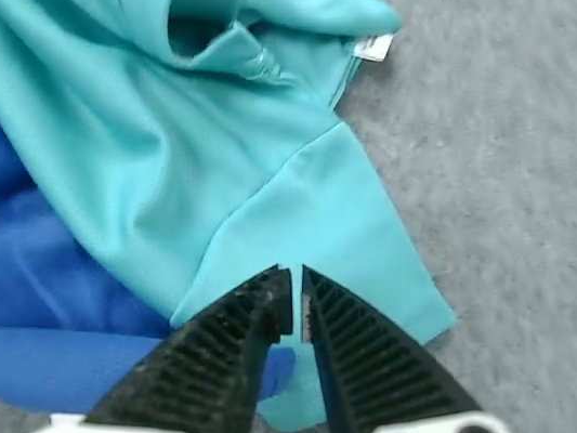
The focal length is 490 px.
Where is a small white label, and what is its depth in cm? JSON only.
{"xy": [374, 48], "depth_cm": 21.7}
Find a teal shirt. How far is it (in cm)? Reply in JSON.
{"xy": [162, 93], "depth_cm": 16.8}
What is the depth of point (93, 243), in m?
0.143
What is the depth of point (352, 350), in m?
0.101
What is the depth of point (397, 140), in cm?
24.1
